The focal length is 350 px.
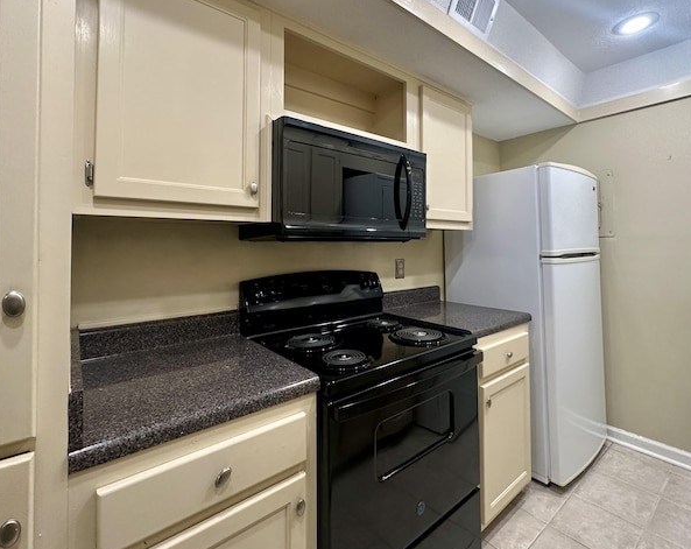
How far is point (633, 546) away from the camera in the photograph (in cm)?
149

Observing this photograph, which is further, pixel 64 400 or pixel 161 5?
pixel 161 5

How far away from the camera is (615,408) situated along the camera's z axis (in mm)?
2238

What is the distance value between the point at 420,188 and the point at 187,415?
1302mm

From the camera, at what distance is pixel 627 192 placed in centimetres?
214

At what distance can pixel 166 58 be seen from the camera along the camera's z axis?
102 cm

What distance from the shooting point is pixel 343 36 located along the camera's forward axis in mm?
1390

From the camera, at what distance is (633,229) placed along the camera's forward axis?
2133 millimetres

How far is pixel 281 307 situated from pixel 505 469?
1.26m

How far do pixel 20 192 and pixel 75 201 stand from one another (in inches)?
15.6

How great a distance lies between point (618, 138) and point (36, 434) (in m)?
2.94

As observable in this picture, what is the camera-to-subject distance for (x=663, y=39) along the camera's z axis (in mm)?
1874

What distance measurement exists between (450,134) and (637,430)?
216 centimetres

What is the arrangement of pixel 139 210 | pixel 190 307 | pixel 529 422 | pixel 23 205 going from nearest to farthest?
pixel 23 205
pixel 139 210
pixel 190 307
pixel 529 422

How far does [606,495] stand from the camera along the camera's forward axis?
179 centimetres

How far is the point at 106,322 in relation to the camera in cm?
118

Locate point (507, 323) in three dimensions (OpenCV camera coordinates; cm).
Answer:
(76, 23, 164)

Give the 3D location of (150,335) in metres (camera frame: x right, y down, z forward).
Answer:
(-0.68, 0.21, 1.24)

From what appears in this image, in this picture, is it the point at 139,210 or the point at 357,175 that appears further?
the point at 357,175

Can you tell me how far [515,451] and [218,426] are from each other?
1.49 metres

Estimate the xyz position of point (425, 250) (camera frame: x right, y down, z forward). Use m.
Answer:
(0.51, -0.16, 2.22)

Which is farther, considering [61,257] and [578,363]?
[578,363]

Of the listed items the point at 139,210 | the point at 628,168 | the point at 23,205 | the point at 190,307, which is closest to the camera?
the point at 23,205
